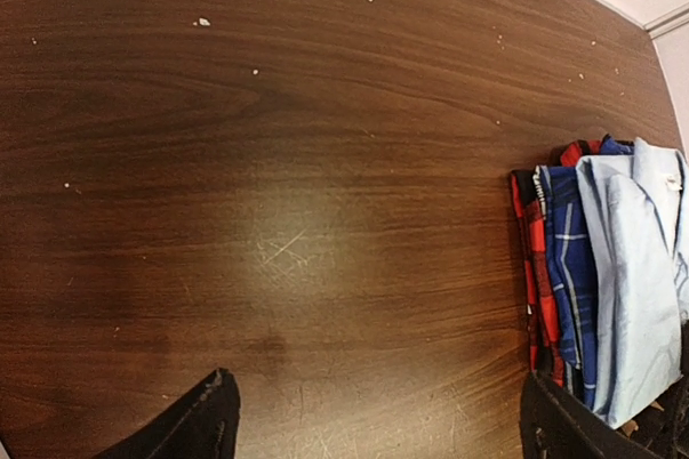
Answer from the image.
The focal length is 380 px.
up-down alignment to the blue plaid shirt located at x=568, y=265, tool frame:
Down 7.7 cm
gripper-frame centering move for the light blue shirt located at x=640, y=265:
Right 20.0 cm and down 6.1 cm
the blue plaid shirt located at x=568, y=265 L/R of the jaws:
Right
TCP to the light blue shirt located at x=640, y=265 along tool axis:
13.9 cm
